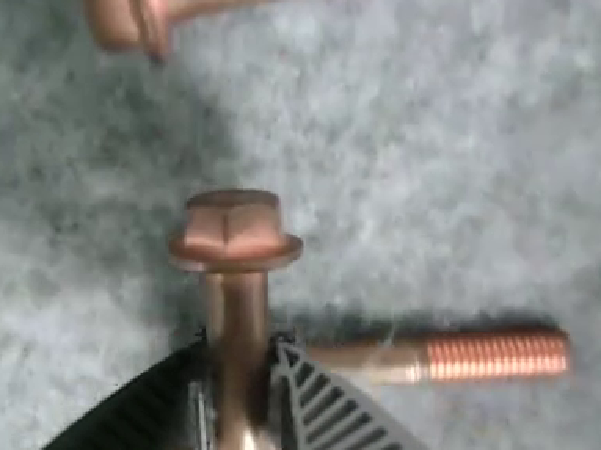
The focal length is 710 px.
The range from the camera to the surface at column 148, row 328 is 14 centimeters.
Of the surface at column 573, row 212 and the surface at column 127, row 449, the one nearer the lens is the surface at column 127, row 449.
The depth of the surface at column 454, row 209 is 13 centimeters.
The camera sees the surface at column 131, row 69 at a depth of 11 centimeters.
